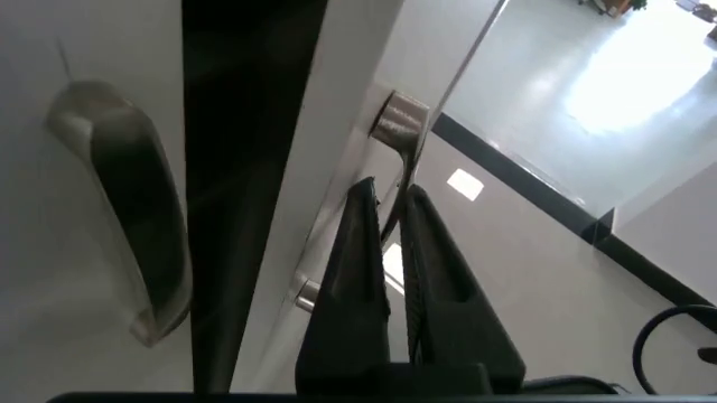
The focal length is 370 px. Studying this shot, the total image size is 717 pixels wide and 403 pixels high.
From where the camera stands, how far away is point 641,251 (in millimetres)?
1004

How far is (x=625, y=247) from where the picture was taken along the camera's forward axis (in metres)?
1.028

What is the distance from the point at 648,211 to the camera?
967mm
